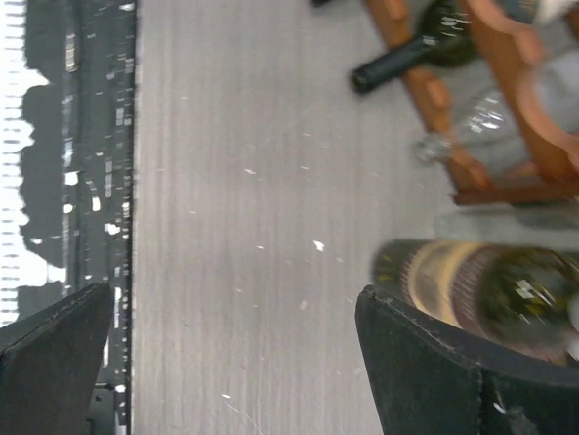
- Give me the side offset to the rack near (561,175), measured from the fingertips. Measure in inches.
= 10.1 to the right
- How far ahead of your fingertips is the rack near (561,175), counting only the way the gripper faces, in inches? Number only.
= 6.5
